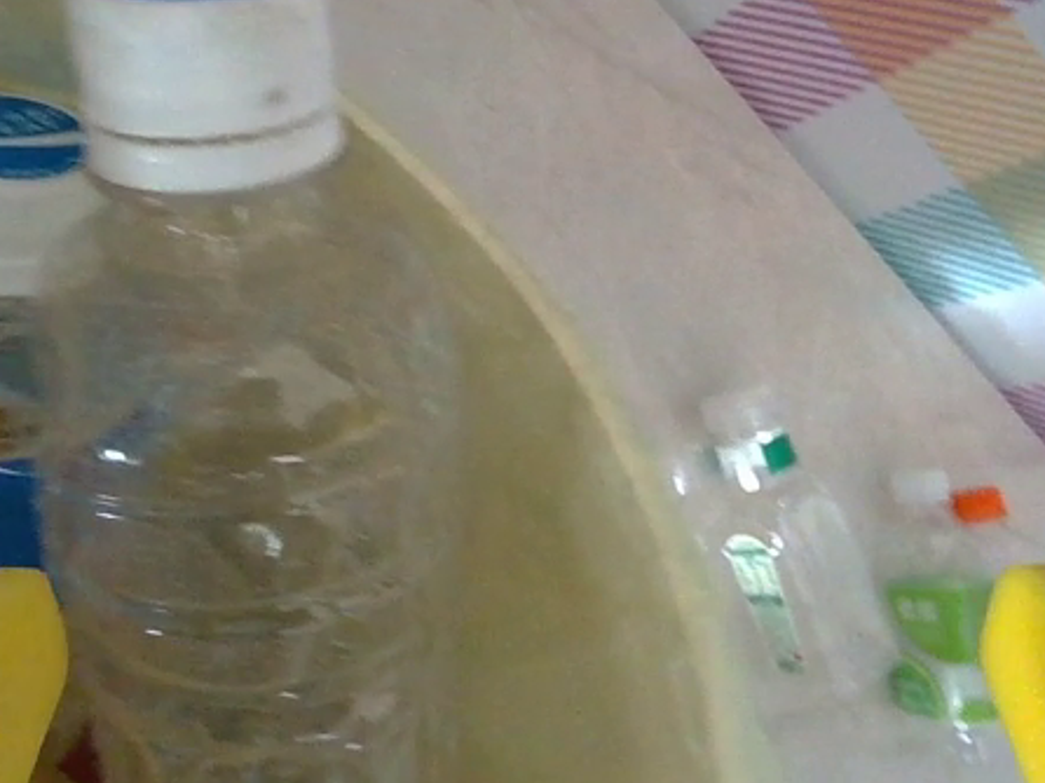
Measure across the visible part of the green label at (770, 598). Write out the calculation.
Physical size ~ 7.3 cm
Edge pixels: (742, 535), (802, 668)
Apparent size = sqrt((802 - 742)**2 + (668 - 535)**2) = 146 px
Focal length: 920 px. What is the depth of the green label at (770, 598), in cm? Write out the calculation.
Distance from the camera = focal length * physical size / apparent size = 920 * 7.3 / 146 = 46.0 cm
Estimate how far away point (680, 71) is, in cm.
58.9
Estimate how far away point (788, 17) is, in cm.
55.7
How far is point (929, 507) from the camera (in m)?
0.593
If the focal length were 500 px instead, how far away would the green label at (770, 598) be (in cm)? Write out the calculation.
Distance from the camera = focal length * physical size / apparent size = 500 * 7.3 / 146 = 25.0 cm
